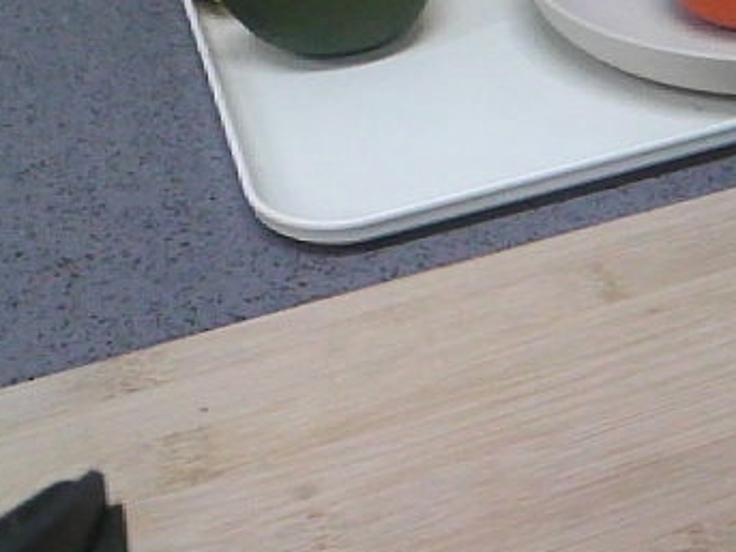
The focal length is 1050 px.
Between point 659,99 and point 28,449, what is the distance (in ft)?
0.828

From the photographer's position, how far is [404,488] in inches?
9.83

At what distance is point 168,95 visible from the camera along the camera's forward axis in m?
0.437

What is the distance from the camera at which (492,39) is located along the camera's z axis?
44.2cm

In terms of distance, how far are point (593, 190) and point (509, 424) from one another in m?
0.123

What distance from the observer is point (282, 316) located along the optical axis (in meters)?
0.302

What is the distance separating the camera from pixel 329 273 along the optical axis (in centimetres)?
33.9

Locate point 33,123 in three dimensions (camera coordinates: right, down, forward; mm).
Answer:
(-129, -59, 433)

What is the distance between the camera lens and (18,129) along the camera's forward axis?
42.9 cm

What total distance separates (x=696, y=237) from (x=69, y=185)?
222 millimetres

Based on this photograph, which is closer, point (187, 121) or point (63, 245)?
point (63, 245)

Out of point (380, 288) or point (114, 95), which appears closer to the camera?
point (380, 288)

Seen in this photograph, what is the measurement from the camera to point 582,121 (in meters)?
0.386

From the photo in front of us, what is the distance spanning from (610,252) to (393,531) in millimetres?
114

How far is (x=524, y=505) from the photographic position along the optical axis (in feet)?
0.792

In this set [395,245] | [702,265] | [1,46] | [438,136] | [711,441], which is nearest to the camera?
[711,441]

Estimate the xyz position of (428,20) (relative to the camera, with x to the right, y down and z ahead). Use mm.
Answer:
(26, -110, 458)

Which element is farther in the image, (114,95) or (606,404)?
(114,95)

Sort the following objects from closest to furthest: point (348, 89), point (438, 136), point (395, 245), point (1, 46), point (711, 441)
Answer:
point (711, 441) → point (395, 245) → point (438, 136) → point (348, 89) → point (1, 46)

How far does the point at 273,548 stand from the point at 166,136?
21.5 cm

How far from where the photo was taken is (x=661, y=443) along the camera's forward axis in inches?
9.83

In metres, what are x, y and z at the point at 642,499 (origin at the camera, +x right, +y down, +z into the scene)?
(0.063, 0.052, 0.239)
